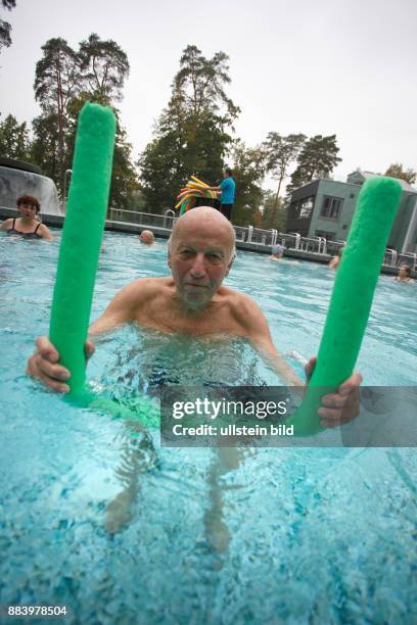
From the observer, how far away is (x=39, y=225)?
8.41m

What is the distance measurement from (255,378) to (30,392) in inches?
52.8

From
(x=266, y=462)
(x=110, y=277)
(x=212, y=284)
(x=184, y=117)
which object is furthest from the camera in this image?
(x=184, y=117)

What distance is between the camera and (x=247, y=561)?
1.19 m

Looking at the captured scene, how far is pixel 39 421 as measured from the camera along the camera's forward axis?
5.74 ft

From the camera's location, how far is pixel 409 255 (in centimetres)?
1945

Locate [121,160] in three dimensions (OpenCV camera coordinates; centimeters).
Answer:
(-710, -1233, 2945)

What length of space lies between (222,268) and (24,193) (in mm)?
13696

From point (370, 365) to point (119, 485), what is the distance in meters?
3.07

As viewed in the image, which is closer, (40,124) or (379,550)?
(379,550)

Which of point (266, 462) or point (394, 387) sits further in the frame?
point (394, 387)

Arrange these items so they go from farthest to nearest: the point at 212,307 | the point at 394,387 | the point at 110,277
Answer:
the point at 110,277
the point at 394,387
the point at 212,307

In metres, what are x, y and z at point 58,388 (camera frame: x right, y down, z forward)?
(-0.47, 0.24, 1.13)

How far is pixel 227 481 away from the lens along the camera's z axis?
148 cm

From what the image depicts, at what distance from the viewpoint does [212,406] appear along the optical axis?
1.78 m

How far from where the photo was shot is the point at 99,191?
3.07ft

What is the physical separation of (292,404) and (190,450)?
557 millimetres

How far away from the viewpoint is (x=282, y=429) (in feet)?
4.70

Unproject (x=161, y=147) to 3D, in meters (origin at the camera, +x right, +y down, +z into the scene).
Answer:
(-4.05, -14.37, 31.56)

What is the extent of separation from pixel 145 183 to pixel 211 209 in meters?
34.2

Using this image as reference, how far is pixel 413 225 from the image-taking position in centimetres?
2911

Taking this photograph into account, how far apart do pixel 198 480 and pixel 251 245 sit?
15258mm

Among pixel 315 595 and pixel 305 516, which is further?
pixel 305 516
